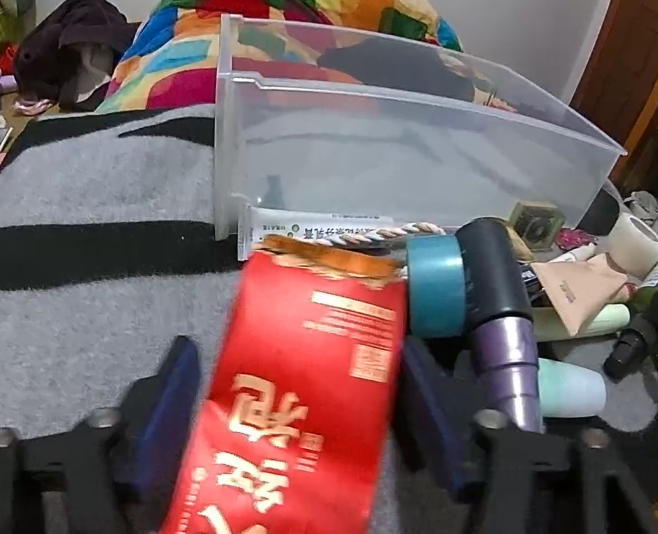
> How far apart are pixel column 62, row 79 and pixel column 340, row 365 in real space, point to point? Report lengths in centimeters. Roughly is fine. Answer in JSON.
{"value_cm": 95}
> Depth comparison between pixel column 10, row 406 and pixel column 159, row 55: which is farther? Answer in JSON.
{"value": "pixel column 159, row 55"}
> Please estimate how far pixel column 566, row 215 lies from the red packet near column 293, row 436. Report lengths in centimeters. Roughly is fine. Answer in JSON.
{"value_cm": 23}
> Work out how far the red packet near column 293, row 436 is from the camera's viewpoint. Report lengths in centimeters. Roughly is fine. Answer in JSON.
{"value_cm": 10}
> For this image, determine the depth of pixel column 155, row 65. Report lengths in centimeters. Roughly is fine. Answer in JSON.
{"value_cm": 54}
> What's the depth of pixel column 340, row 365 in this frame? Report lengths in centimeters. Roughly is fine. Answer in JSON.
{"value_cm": 11}
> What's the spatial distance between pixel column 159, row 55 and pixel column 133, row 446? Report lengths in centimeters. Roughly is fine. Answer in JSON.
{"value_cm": 69}
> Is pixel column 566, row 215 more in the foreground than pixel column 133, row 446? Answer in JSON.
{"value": false}
